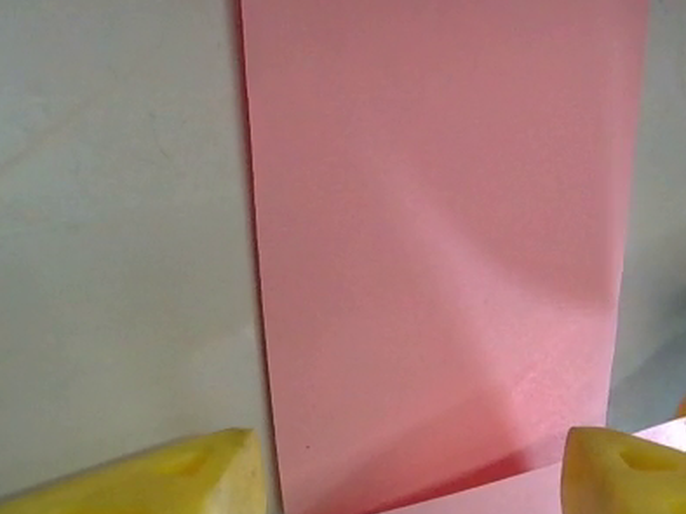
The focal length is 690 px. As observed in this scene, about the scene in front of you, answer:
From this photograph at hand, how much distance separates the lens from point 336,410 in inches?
4.66

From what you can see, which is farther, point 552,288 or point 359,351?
point 552,288

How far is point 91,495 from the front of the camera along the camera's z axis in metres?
0.08

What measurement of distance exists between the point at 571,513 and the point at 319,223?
53 millimetres

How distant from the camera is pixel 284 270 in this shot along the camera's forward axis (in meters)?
0.10

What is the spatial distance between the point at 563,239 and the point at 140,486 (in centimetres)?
10.5

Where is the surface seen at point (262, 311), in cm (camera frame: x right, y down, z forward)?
(-1.2, 0.8, 10.3)

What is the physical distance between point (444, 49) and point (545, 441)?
4.10 inches

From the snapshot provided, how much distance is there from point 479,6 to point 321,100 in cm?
3.6

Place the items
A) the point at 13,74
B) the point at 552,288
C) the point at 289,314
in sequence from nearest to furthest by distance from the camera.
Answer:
1. the point at 13,74
2. the point at 289,314
3. the point at 552,288

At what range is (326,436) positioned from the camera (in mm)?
119

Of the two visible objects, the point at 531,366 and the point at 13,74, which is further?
the point at 531,366

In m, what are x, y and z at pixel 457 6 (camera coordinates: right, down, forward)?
(0.019, -0.042, 0.110)

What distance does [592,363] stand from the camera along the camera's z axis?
17.5cm

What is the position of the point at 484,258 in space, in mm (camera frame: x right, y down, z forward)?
(28, 0, 133)

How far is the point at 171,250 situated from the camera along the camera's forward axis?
0.298 ft

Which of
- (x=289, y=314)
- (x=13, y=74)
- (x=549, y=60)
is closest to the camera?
(x=13, y=74)

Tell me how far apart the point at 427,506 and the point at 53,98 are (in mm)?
108

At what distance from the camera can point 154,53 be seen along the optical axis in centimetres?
8.2

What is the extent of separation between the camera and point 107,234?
85 mm

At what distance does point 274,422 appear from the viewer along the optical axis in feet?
0.36

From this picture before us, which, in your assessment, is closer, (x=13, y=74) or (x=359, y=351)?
(x=13, y=74)

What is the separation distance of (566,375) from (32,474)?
0.400ft
